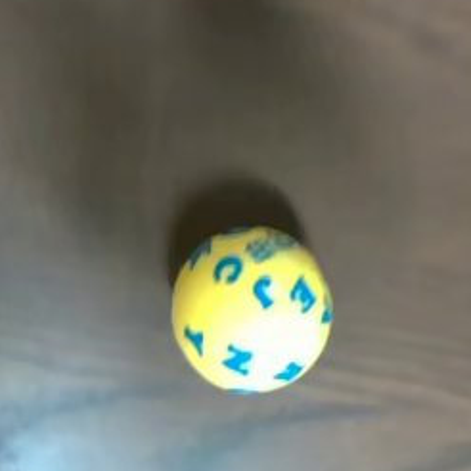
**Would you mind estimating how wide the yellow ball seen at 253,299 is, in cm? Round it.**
6 cm.

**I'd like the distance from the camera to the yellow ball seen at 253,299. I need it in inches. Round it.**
9 in.

